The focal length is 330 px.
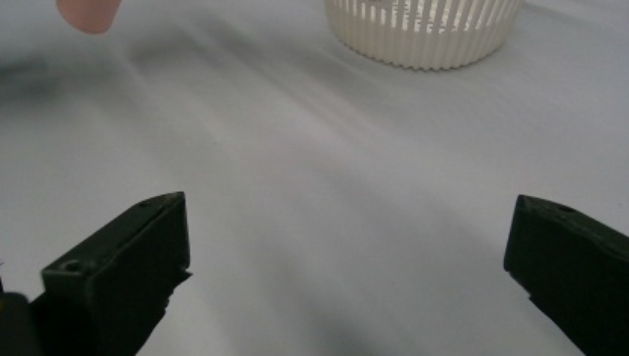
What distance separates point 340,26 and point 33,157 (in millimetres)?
240

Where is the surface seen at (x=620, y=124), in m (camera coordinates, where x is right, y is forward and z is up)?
(0.183, 0.195, 0.032)

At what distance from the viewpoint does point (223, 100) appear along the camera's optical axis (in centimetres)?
24.1

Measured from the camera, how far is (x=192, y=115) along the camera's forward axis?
235 millimetres

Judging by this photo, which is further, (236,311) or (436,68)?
(436,68)

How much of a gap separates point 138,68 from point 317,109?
16.8cm

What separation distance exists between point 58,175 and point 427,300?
0.235m

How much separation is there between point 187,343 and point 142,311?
0.098 meters

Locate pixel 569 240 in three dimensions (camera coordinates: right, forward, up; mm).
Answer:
(55, 71, -14)

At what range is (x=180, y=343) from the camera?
0.472ft

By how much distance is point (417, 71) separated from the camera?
241 mm

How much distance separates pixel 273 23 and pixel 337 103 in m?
0.128

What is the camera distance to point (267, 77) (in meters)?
0.253

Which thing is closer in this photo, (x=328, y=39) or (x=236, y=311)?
(x=236, y=311)

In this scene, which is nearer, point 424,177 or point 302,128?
point 424,177

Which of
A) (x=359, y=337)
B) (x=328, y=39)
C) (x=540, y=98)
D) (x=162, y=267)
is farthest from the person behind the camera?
(x=328, y=39)

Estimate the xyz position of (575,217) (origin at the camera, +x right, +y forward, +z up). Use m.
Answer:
(0.059, 0.074, -0.009)

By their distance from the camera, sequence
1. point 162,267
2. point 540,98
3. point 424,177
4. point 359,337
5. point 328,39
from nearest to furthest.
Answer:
point 162,267 → point 359,337 → point 424,177 → point 540,98 → point 328,39

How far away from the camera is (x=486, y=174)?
7.19 inches

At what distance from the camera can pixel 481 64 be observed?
0.786 feet

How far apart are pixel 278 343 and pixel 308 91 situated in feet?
0.547

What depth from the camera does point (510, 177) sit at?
180mm

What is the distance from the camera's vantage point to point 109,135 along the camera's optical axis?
231mm
